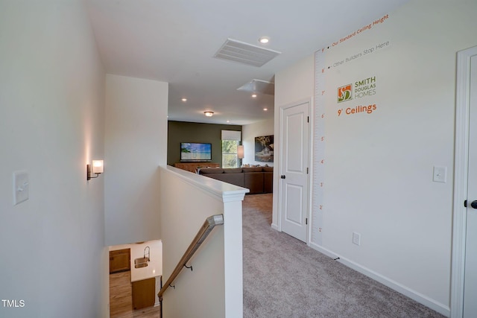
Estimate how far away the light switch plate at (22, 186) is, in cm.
84.7
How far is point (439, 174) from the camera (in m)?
1.769
